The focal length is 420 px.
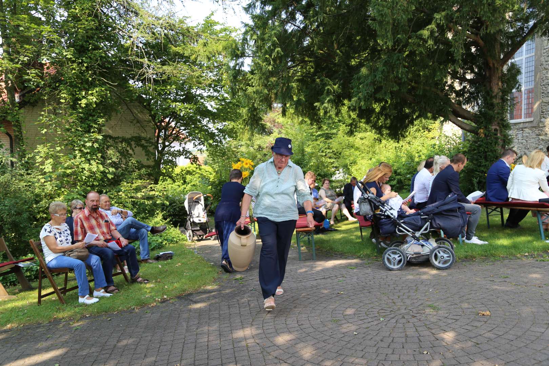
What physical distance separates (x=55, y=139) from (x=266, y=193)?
8999mm

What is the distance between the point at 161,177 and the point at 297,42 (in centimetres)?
804

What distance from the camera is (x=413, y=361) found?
3.51 m

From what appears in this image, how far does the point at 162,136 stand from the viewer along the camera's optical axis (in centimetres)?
1756

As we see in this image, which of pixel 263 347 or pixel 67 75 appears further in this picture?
pixel 67 75

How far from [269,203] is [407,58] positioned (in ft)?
22.4

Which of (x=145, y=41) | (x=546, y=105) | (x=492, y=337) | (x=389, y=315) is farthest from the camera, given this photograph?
(x=546, y=105)

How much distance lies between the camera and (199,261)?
889 centimetres

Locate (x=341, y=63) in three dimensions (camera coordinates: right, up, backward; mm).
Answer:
(1868, 3308, -11539)

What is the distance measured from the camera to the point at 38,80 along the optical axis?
11.6m

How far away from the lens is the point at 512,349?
3.55 meters

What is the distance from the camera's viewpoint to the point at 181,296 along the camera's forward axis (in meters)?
6.24

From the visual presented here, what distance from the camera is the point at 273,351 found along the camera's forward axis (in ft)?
13.0

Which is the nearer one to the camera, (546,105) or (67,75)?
(67,75)

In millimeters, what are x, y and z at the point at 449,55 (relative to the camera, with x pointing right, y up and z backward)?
(4758, 3459, -11297)

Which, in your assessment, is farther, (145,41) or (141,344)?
(145,41)

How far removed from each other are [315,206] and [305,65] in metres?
4.26

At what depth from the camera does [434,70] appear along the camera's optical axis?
10.0 m

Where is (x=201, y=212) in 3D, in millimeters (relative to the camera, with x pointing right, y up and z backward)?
(-2241, -920, -12750)

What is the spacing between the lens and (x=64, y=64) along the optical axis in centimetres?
1180

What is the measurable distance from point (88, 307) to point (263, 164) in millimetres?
3192

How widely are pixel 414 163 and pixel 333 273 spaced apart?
15868 millimetres

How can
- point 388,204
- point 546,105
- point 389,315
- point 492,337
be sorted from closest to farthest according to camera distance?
point 492,337
point 389,315
point 388,204
point 546,105
